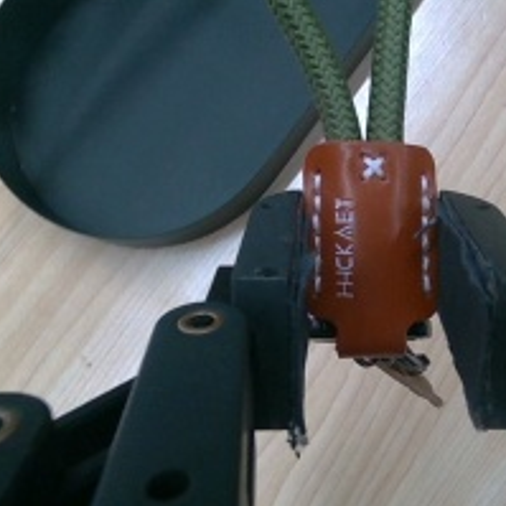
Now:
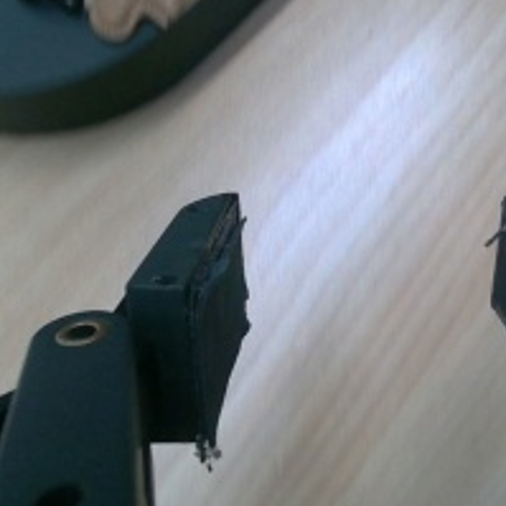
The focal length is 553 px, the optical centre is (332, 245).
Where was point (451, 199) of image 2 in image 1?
hidden
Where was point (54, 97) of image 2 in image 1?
[184, 230]
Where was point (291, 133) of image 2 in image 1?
hidden
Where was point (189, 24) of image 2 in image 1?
[269, 164]
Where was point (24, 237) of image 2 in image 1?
hidden
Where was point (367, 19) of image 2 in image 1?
hidden
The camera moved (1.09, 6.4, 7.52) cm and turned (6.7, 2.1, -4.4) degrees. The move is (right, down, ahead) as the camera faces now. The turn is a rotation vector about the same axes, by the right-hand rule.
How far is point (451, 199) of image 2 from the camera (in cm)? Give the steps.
Same point in image 1: hidden, so can't triangulate
Depth by eye: about 19.1 cm
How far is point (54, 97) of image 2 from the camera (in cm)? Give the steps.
Same point in image 1: (184, 230)
Lens distortion: small
Corrected for the turn = (184, 230) rotated by (-6.7, -2.1, 4.4) degrees = (161, 283)
Disparity in y = 283 - 97 = 186 px
Pixels from centre = 283 - 245 = 38 px
Depth = (focal length * move down - pixels from centre * move ahead) / disparity = (553 * 6.4 - 38 * 7.52) / 186 = (3539.2 - 285.76) / 186 = 3253.44 / 186 = 17.5 cm
